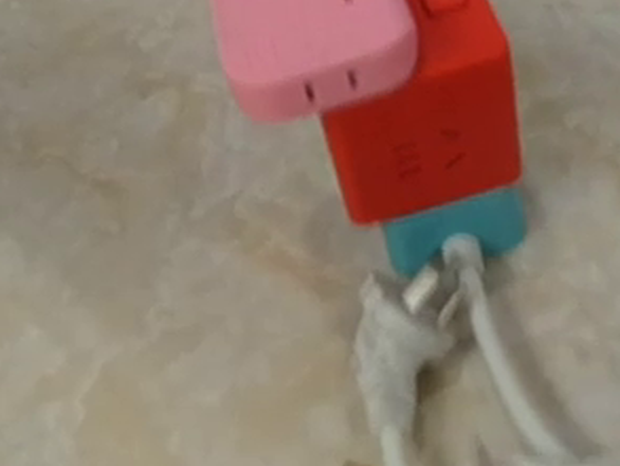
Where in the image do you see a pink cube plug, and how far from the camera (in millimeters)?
(310, 22), 308 millimeters

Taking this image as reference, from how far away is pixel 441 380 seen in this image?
0.35 m

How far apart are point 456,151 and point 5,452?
0.632 feet

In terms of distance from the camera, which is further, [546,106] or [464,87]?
[546,106]

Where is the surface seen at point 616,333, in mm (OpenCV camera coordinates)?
(100, 32, 343)

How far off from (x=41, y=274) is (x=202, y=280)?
7.2 centimetres

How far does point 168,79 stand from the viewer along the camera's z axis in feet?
1.57

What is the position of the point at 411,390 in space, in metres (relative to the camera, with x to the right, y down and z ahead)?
(0.033, 0.050, 0.343)

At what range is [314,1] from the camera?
1.029ft

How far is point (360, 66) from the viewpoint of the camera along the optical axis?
29.7 centimetres

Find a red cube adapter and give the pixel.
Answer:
(428, 104)

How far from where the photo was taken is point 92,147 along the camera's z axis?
46.6 cm

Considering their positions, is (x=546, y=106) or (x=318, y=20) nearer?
(x=318, y=20)

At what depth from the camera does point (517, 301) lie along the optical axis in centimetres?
36.1

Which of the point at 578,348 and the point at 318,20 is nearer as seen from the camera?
the point at 318,20

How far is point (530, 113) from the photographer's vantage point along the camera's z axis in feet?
1.35

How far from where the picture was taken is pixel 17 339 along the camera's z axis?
40.8 cm

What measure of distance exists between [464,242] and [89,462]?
5.89 inches

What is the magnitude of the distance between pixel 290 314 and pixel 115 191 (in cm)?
10.7

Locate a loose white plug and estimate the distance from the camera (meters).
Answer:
(394, 348), 0.335 meters
